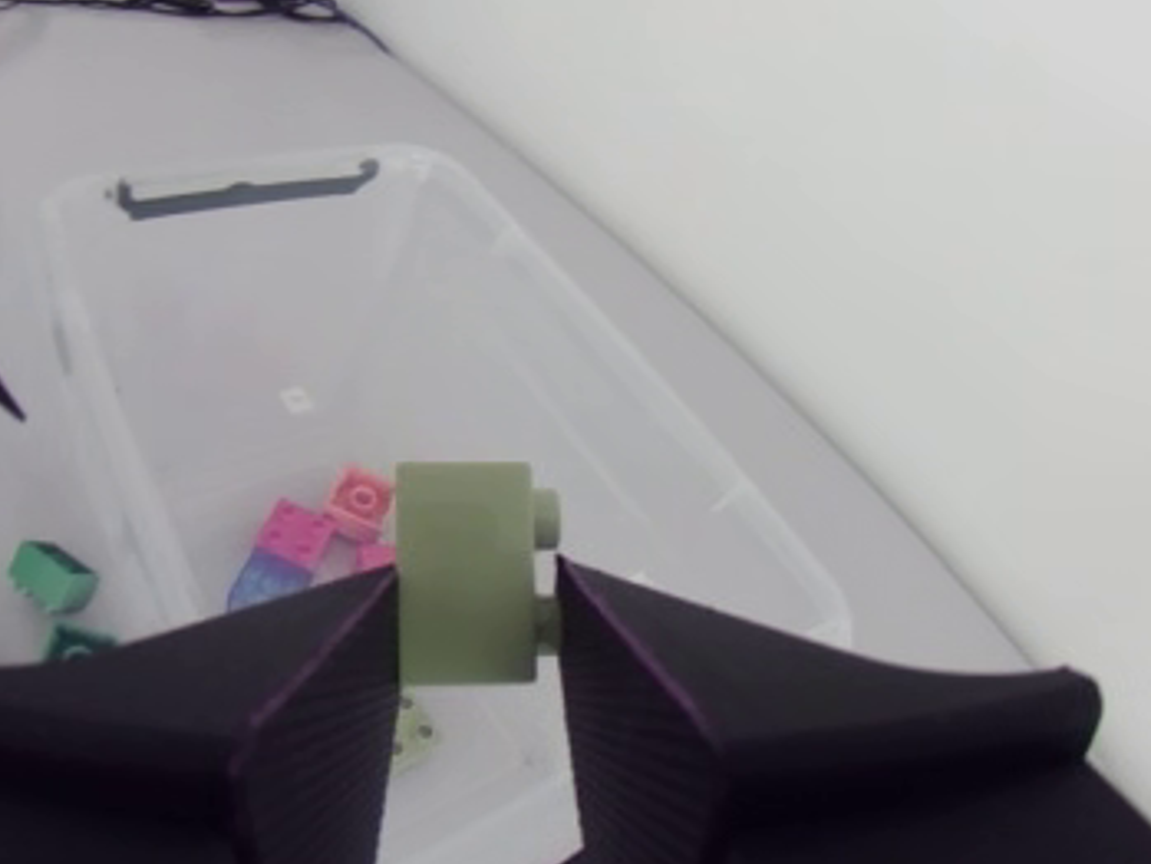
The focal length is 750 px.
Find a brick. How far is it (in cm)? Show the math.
Location: (466, 572)
Edge pixels: (478, 463), (478, 684)
Apparent size = 684 - 463 = 221 px
Real size ≈ 3.0 cm
Distance = focal length * real size / apparent size = 750 * 3.0 / 221 = 10.2 cm
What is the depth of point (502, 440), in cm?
32.7
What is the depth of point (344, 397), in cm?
43.5
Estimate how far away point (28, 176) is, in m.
0.502
